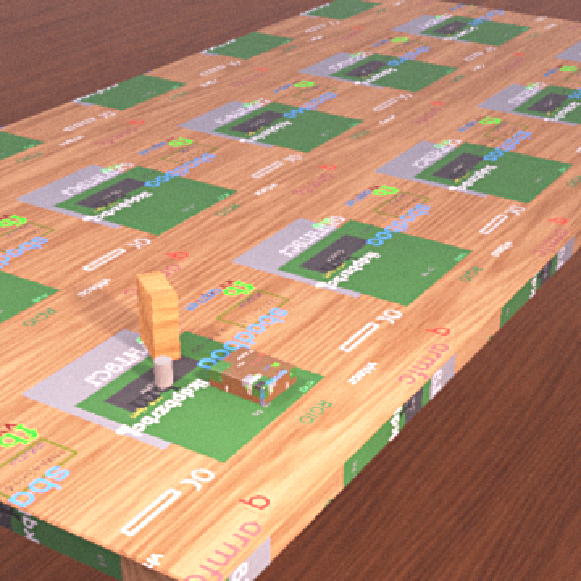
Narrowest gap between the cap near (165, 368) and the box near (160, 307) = 2.8 centimetres
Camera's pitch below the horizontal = 27°
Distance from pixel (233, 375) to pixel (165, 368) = 6.3 centimetres
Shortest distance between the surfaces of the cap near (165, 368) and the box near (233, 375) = 3.4 centimetres
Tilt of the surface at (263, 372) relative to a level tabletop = 0°
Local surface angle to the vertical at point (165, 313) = 0°
